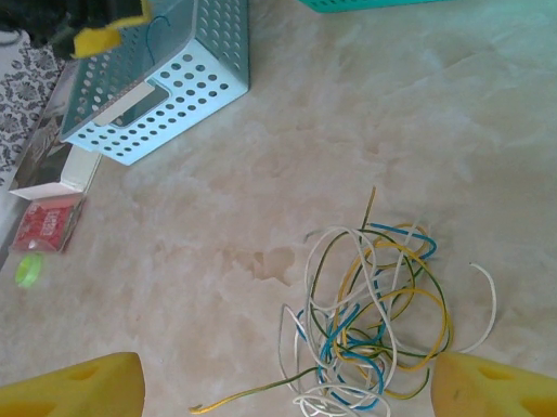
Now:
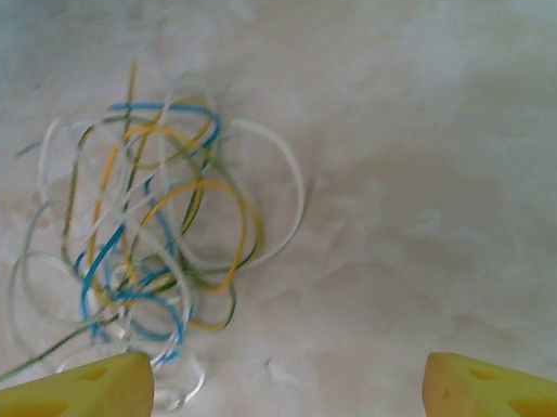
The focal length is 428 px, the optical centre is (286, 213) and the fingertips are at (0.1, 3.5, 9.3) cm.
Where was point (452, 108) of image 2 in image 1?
out of view
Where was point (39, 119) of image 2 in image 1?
[272, 199]
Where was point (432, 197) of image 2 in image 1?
out of view
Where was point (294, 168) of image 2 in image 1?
[493, 297]
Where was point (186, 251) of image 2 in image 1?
[390, 333]
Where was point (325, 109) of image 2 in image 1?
[522, 261]
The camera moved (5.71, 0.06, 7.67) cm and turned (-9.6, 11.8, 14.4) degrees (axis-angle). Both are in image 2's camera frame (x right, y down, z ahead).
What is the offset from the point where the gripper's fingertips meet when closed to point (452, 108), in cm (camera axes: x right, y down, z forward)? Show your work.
Same point in image 1: out of view, so can't triangulate
Estimated depth ≈ 13.4 cm
Right of the camera = (x - centre x) · depth / focal length = (452 - 286) · 13.4 / 428 = 5.2 cm
Down from the camera = (y - centre y) · depth / focal length = (108 - 213) · 13.4 / 428 = -3.3 cm
Offset = (right, down, depth) - fingertips = (5.2, -3.3, 13.4) - (0.1, 3.5, 9.3) = (5.1, -6.8, 4.1) cm
If I closed now, would that point be between the fingertips? no
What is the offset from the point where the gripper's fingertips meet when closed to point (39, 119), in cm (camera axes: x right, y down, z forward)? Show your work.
Same point in image 1: (272, 199)
Lens distortion: small
With the camera's turn undone = (272, 199) rotated by (9.6, -11.8, -14.4) degrees = (169, 141)
Disparity in x = 169 - 39 = 130 px
Pixels from centre = 169 - 286 = -117 px
Depth = (focal length · move right - pixels from centre · move ahead) / disparity = (428 · 5.71 - (-117) · 7.67) / 130 = (2443.88 - (-897.39)) / 130 = 3341.27 / 130 = 25.7 cm
Right of the camera ≈ -15.0 cm
Down from the camera ≈ -5.7 cm
Offset = (right, down, depth) - fingertips = (-15.0, -5.7, 25.7) - (0.1, 3.5, 9.3) = (-15.1, -9.2, 16.4) cm
If I closed now, would that point be between the fingertips? no
